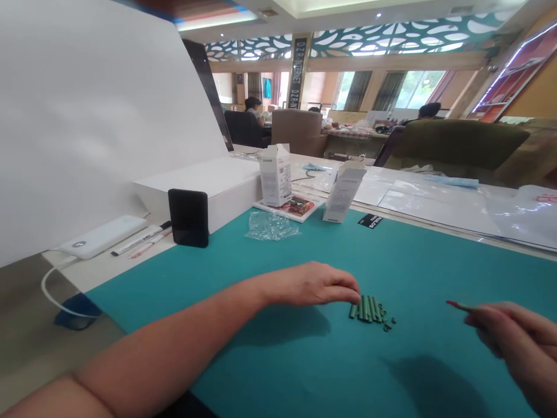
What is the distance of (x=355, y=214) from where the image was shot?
591 mm

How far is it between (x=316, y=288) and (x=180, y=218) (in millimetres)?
327

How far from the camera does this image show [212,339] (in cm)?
20.6

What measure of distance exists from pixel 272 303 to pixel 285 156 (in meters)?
0.457

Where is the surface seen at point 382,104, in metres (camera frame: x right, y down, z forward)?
(3.162, -4.229, 5.715)

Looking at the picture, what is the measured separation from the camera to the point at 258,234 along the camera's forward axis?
45.5 cm

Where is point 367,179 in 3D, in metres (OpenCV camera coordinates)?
(0.427, -0.189, 0.904)

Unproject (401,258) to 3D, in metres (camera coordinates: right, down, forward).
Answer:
(0.284, 0.152, 0.432)

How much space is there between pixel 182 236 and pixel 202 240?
0.148 feet

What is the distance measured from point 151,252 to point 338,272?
0.392 meters

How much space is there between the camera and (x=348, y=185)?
17.77 inches

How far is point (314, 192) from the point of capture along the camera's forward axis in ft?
2.340

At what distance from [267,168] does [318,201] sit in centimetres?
24.2

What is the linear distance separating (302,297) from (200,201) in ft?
0.971

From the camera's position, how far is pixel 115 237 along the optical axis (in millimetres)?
428

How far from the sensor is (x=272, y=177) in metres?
0.511

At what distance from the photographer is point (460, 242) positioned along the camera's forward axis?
47.4 cm

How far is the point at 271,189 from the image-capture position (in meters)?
0.539
